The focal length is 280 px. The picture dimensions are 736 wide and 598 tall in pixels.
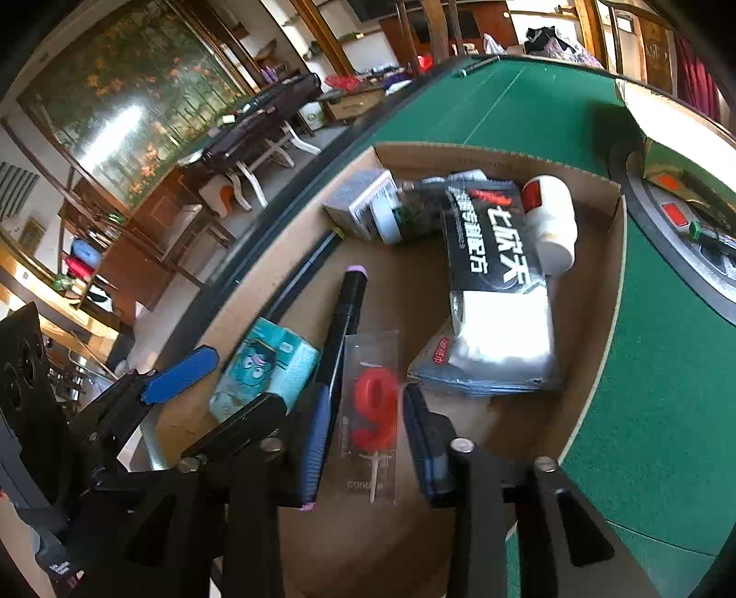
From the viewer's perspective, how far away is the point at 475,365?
99 millimetres

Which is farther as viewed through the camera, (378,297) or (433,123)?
(433,123)

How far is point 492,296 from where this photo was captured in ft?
0.32

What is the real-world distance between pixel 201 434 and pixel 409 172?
0.27 metres

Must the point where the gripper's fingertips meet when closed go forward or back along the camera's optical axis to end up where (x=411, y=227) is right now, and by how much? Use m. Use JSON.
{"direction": "forward", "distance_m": 0.033}

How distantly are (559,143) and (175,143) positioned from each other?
9.966ft

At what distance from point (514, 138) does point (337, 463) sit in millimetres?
295

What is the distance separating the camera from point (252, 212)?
2006 millimetres

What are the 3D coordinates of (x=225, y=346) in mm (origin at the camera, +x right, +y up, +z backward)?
(-101, -21, -191)

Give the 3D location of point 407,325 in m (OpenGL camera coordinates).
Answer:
(0.024, -0.004, -0.151)

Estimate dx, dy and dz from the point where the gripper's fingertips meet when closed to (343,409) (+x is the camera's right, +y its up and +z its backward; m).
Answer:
(-0.010, -0.008, -0.003)

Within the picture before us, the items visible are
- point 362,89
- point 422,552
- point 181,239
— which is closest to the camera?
point 422,552

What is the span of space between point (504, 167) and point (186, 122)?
121.84 inches

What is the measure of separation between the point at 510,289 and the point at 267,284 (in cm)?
16.3

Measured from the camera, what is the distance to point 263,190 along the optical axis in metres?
2.16

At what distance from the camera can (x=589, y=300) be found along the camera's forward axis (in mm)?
111

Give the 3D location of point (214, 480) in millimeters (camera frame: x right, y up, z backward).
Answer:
(-42, -46, -62)

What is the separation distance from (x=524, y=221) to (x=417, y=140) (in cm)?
19.8

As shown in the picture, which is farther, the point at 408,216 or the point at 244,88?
the point at 244,88

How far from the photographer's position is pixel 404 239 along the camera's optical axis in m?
0.17

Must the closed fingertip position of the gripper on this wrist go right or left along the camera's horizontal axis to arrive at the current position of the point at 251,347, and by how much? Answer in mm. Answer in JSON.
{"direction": "left", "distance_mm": 71}

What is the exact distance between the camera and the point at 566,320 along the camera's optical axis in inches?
4.47

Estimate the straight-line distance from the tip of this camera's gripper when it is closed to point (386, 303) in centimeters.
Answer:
5.8

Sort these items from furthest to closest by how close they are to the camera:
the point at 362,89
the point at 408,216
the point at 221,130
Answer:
the point at 362,89 > the point at 221,130 > the point at 408,216

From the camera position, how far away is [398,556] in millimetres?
95

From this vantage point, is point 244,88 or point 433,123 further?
point 244,88

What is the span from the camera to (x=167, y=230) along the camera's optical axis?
164.3cm
